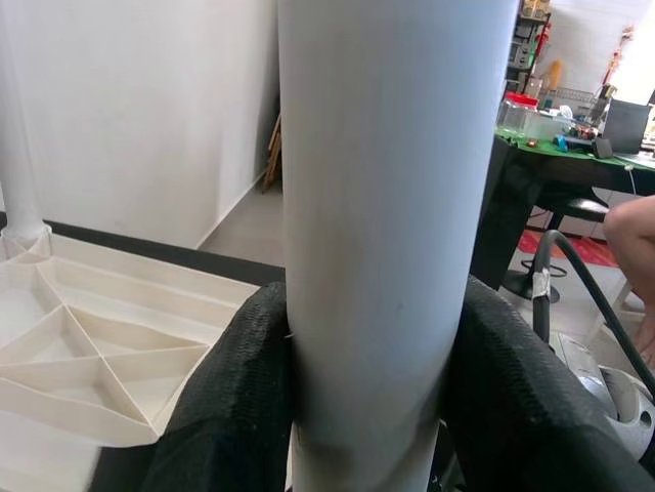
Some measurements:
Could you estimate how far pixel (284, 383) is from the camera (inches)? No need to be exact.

3 inches

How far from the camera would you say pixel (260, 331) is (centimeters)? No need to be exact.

7 centimeters

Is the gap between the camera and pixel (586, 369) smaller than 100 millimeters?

nope

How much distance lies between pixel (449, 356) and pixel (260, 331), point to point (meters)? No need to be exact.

0.03 meters

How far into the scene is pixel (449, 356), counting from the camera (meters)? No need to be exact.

0.07 meters

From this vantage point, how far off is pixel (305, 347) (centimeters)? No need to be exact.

7 centimeters

